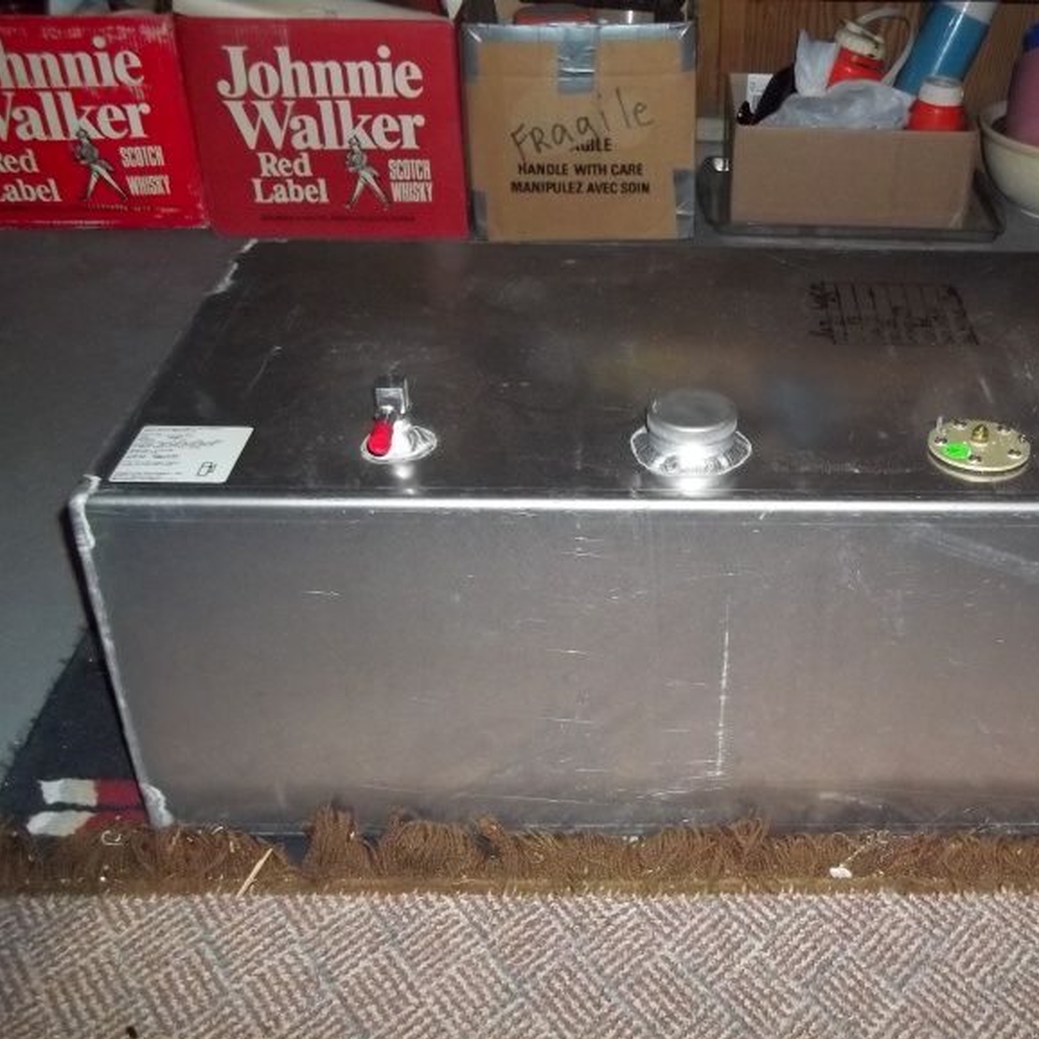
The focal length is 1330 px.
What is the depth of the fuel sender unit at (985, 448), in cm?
91.9
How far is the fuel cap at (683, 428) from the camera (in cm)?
92.1
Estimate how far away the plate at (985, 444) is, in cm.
91.9
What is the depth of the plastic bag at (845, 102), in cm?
215.3
